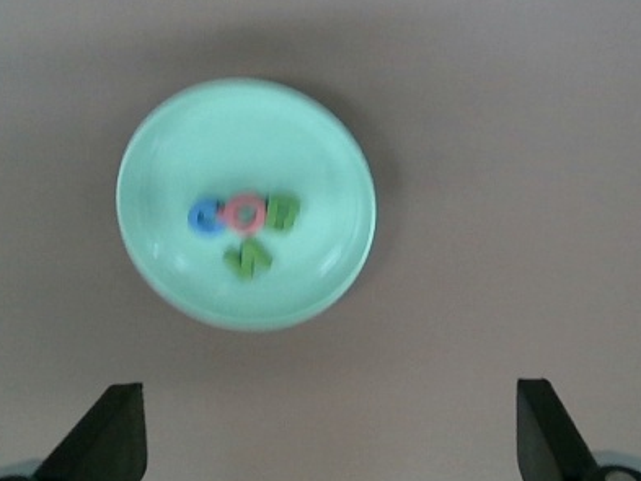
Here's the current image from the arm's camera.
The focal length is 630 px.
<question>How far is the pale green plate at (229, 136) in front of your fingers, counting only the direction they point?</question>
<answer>32.8 cm.</answer>
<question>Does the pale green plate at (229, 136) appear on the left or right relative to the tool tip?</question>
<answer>Left.</answer>
